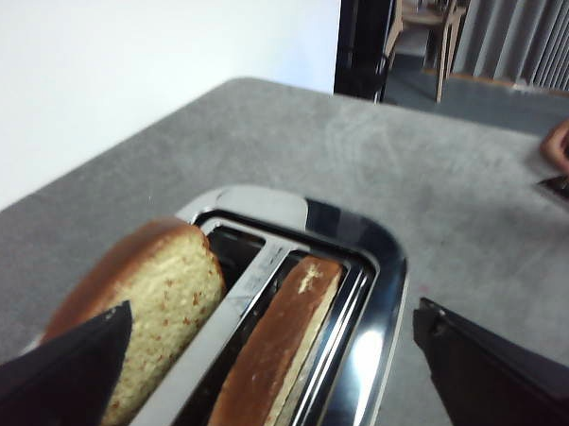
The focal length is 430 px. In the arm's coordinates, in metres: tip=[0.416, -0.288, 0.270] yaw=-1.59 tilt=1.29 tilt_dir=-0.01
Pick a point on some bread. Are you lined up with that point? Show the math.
Bread: at (262, 377)
Going straight down, the gripper lands at: (278, 381)
Gap right in the image ≈ -0.006 m
Gap up in the image ≈ 0.001 m
Image right, in the arm's axes = (cos(yaw), sin(yaw)) = (cos(-1.59), sin(-1.59)) = (-0.019, -1.000)
Image up, in the arm's axes = (-sin(yaw), cos(yaw)) = (1.000, -0.019)
Move = gap right · image right + gap up · image up = -0.006 · (-0.019, -1.000) + 0.001 · (1.000, -0.019) = (0.001, 0.006) m
Goal = tip + move = (0.416, -0.288) + (0.001, 0.006) = (0.417, -0.282) m
Distance to move = √(0.001² + 0.006²) = 0.006 m
Lined up (within 0.02 m)? 0.006 < 0.02, so yes
